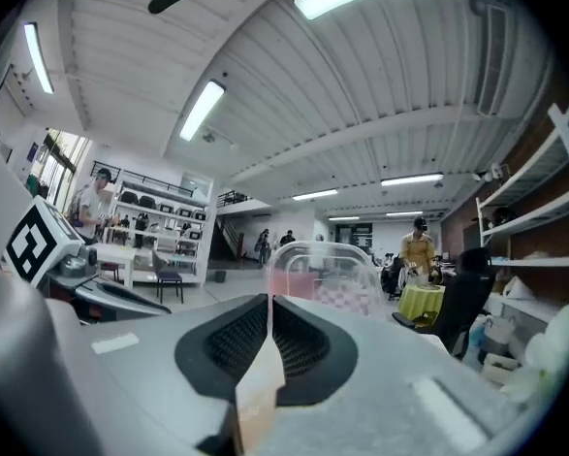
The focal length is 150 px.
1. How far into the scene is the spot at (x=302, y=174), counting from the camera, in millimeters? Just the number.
3437
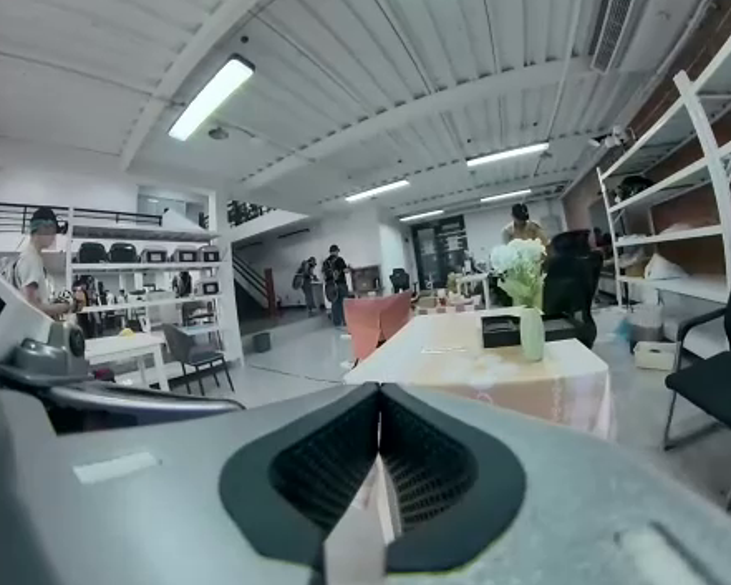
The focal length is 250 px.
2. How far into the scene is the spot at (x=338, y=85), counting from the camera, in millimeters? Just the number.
1917
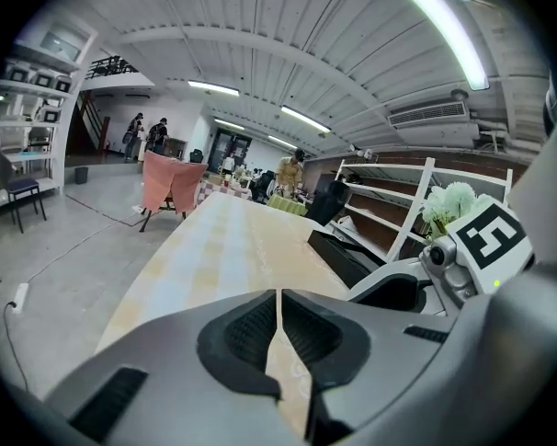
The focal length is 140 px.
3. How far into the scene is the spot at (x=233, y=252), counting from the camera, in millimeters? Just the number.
234
